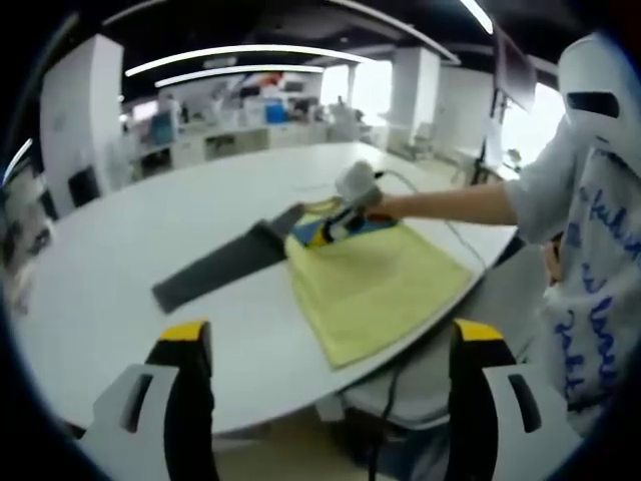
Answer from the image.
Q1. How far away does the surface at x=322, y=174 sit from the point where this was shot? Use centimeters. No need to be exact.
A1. I'd say 84cm.

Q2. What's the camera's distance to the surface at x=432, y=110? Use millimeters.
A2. 3788mm from the camera.

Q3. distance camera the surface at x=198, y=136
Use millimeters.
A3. I'd estimate 1855mm.

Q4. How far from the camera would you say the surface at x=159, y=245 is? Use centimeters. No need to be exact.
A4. The depth is 43cm.

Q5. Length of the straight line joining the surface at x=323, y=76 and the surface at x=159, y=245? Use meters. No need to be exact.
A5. Looks like 6.95m.

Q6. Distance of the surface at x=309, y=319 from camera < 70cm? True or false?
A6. True.

